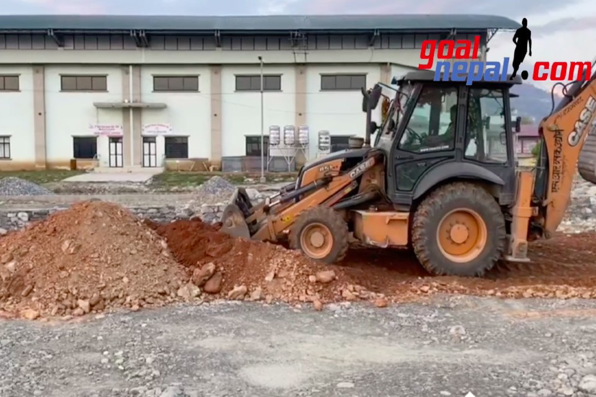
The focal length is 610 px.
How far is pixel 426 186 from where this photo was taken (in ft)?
25.1

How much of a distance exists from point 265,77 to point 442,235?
2886 centimetres

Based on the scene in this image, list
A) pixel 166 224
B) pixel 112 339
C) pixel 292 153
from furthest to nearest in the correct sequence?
pixel 292 153, pixel 166 224, pixel 112 339

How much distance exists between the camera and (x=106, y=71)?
35.4 m

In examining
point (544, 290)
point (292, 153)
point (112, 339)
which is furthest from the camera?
point (292, 153)

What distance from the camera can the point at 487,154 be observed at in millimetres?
7914

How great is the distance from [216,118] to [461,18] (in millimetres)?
16308

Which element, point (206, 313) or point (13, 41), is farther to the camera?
point (13, 41)

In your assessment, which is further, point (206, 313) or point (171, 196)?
point (171, 196)

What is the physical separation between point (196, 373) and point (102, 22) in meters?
35.8

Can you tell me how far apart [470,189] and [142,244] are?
413cm

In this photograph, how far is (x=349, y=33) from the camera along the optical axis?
36062 millimetres

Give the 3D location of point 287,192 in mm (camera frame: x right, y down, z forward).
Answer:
(-151, -82, 8484)

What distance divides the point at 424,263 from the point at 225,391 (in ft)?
13.0

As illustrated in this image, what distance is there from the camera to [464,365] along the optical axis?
4949 millimetres

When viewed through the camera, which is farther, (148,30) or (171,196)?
(148,30)

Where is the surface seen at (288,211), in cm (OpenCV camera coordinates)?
(-13, 17, 803)

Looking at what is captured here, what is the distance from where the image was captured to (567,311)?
21.1 feet

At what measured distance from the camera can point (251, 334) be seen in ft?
18.8

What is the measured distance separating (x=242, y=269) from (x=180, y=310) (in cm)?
103

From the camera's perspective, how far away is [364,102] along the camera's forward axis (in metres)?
8.13

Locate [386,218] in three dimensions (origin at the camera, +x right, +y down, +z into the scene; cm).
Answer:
(113, 25, 779)

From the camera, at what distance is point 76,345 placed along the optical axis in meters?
5.37
